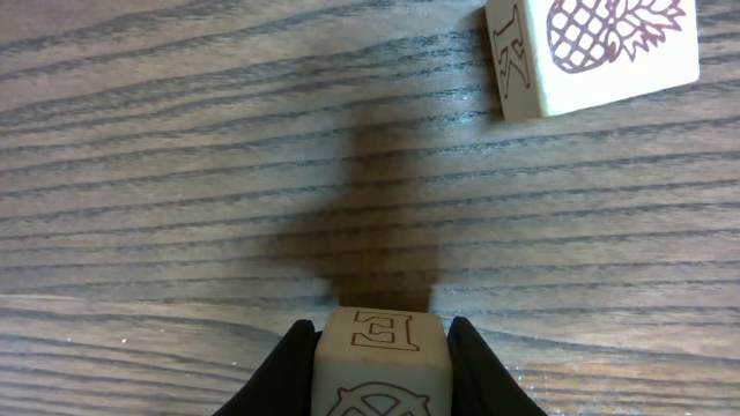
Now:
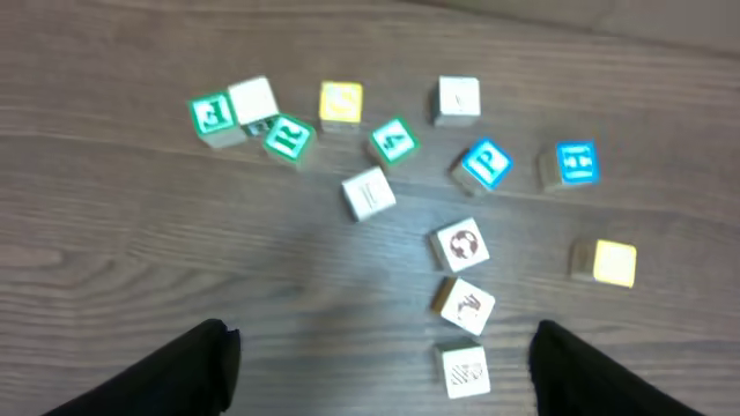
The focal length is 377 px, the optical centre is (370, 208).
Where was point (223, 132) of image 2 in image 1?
out of view
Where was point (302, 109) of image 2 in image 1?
out of view
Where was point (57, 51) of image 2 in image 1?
out of view
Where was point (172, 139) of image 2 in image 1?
out of view
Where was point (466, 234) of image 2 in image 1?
out of view
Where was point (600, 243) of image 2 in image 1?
out of view
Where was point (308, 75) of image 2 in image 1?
out of view
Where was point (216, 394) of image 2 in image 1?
on the gripper
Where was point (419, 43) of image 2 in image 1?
out of view
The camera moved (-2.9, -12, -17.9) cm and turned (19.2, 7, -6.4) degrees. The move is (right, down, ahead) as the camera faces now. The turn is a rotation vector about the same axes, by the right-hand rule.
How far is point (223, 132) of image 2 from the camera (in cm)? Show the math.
Same point in image 1: out of view, so can't triangulate
Depth by eye ≈ 27.5 cm
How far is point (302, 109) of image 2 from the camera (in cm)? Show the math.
Same point in image 1: out of view, so can't triangulate
Depth by eye ≈ 30.9 cm
